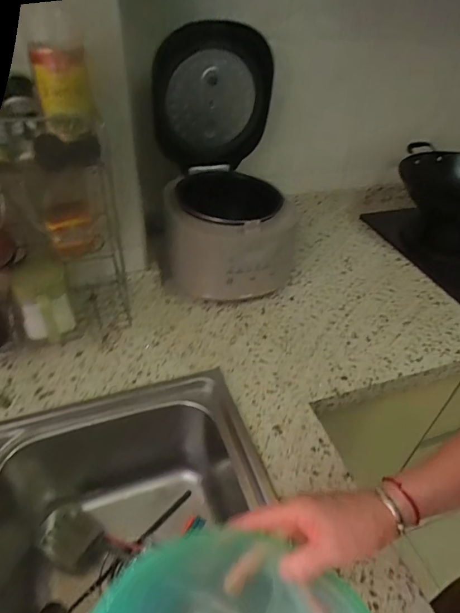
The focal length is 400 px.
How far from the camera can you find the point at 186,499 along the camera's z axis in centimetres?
68.5

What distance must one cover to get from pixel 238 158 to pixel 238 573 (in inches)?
30.09

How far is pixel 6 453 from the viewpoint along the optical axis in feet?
1.709

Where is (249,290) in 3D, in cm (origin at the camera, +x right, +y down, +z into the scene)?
(3.6, -3.0, 75.3)

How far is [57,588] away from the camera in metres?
0.581

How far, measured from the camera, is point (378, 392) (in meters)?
0.671

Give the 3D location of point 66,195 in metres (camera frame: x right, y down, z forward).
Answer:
(-0.187, -0.127, 0.461)

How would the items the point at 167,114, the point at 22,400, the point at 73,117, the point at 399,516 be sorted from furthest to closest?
1. the point at 167,114
2. the point at 22,400
3. the point at 73,117
4. the point at 399,516

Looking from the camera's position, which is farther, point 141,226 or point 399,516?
point 141,226

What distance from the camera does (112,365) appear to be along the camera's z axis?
0.649m

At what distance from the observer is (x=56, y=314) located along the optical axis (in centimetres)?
59.2

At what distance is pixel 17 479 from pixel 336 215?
925mm

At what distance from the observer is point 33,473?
1.837ft

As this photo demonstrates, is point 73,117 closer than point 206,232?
Yes

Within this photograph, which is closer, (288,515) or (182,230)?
(288,515)

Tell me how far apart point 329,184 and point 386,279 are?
0.529 meters

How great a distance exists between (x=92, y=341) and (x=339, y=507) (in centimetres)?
48.1

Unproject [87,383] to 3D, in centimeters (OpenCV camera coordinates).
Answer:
(-22.0, 11.8, 62.1)

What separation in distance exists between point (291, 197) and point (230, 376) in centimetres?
67.2

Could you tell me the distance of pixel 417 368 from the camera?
0.682 metres

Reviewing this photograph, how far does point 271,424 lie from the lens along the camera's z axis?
581mm

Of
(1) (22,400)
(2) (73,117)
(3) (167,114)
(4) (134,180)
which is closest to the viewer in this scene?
(2) (73,117)

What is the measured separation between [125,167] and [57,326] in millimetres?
275
